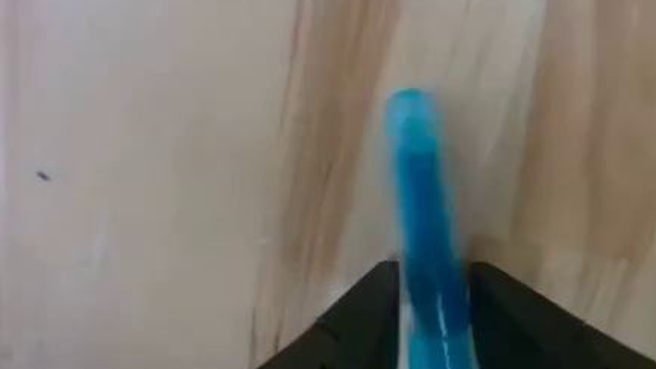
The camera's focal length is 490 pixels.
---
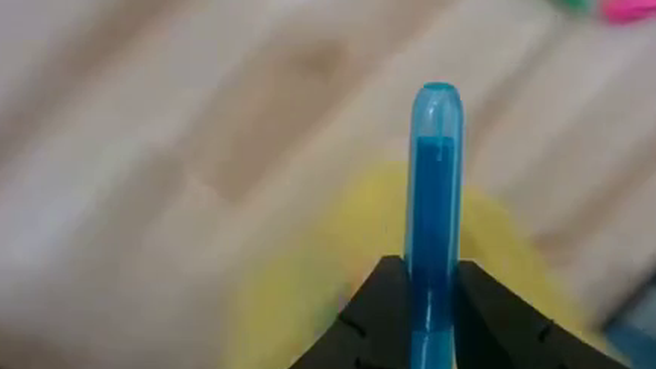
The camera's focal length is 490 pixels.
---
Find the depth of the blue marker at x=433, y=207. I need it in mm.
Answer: Approximately 98mm.
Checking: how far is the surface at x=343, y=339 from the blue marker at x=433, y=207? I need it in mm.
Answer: That's roughly 39mm.
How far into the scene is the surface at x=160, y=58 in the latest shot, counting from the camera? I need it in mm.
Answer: Close to 186mm.
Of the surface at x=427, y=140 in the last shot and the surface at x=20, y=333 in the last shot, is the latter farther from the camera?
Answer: yes
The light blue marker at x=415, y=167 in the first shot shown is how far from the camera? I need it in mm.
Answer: 98mm.
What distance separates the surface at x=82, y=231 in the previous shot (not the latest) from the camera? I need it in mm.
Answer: It's 107mm away.
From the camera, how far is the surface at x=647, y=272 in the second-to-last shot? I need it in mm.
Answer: About 109mm.
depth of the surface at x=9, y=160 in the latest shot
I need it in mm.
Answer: 189mm from the camera.
